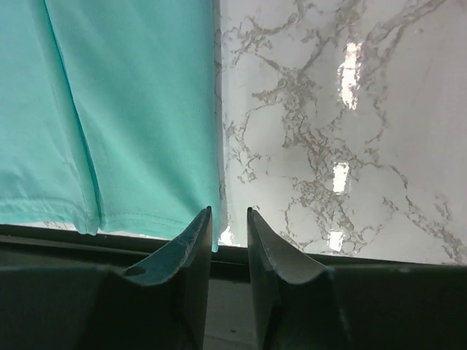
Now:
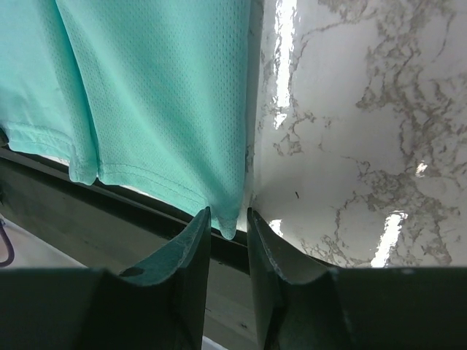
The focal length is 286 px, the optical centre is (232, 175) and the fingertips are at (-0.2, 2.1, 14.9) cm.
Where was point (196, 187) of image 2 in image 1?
[186, 218]
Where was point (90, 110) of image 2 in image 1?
[95, 175]
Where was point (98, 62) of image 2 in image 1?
[102, 138]
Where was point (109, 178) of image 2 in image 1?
[111, 226]
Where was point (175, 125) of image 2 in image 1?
[165, 173]
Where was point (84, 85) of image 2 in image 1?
[91, 157]
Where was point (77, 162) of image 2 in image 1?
[86, 217]
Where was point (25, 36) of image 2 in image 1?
[30, 126]
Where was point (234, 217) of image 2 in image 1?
[216, 234]
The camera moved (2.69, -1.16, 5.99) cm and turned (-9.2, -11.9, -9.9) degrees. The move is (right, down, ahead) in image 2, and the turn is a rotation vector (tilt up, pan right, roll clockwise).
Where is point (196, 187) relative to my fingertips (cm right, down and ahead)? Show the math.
In image 1: (186, 218)
Lens distortion: small
Corrected for the turn = (186, 218) rotated by (9.2, 11.9, 9.9) degrees = (243, 168)
Shift in x = 243 − 196 = 47 px
Pixels from centre = 243 − 232 = 11 px
Depth = (focal length × move right − pixels from centre × move ahead) / shift = (286 × 2.69 − 11 × 5.99) / 47 = (769.34 − 65.89) / 47 = 703.45 / 47 = 15.0 cm
Right of the camera = (x − centre x) × depth / focal length = (196 − 232) × 15.0 / 286 = -1.9 cm
Down from the camera = (y − centre y) × depth / focal length = (187 − 175) × 15.0 / 286 = 0.6 cm
From the fingertips = (right, down, depth) − fingertips = (-1.9, 0.6, 15.0) − (-0.2, 2.1, 14.9) = (-1.7, -1.5, 0.1) cm
Would closing now pinch that exact spot? maybe
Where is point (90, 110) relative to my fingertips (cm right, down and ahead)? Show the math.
In image 1: (95, 175)
Lens distortion: small
Corrected for the turn = (95, 175) rotated by (9.2, 11.9, 9.9) degrees = (166, 113)
Shift in x = 166 − 90 = 76 px
Pixels from centre = 166 − 232 = -66 px
Depth = (focal length × move right − pixels from centre × move ahead) / shift = (286 × 2.69 − (-66) × 5.99) / 76 = (769.34 − (-395.34)) / 76 = 1164.68 / 76 = 15.3 cm
Right of the camera = (x − centre x) × depth / focal length = (90 − 232) × 15.3 / 286 = -7.6 cm
Down from the camera = (y − centre y) × depth / focal length = (110 − 175) × 15.3 / 286 = -3.5 cm
From the fingertips = (right, down, depth) − fingertips = (-7.6, -3.5, 15.3) − (-0.2, 2.1, 14.9) = (-7.4, -5.6, 0.4) cm
Would closing now pinch that exact spot? no
